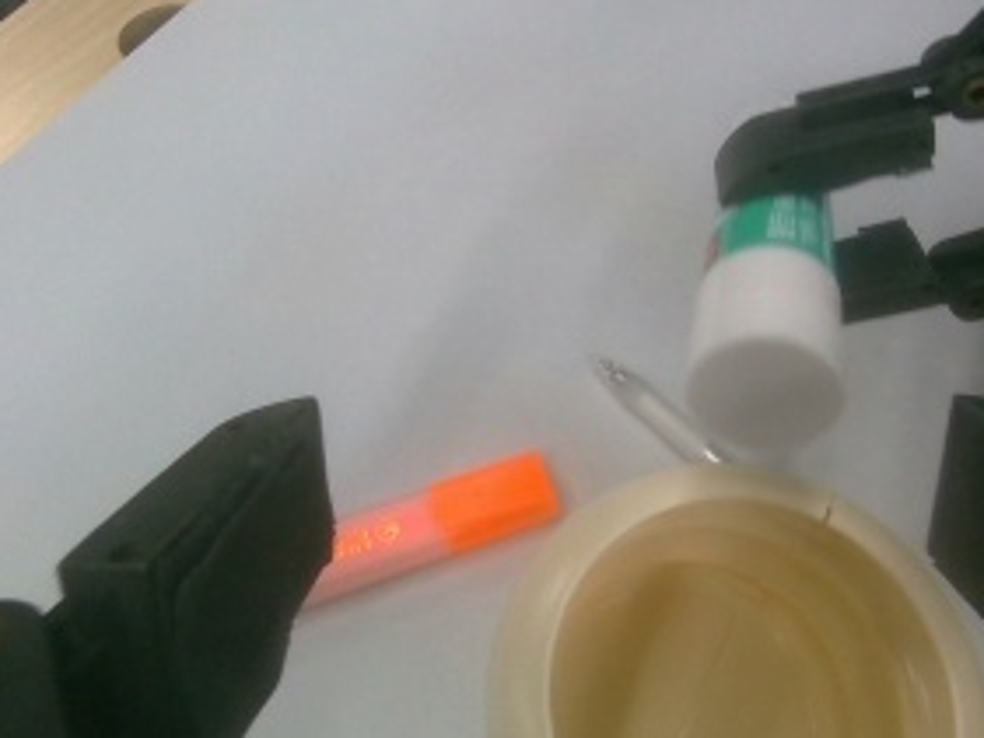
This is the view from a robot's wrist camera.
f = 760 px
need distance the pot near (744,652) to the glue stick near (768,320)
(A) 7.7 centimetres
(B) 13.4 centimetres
(B)

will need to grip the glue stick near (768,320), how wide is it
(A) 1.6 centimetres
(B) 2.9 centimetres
(B)

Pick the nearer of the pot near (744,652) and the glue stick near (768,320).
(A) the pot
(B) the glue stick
(B)

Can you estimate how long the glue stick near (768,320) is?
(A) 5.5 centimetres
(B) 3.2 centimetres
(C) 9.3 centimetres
(A)

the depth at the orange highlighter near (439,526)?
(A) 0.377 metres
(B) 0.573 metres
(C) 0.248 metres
(C)

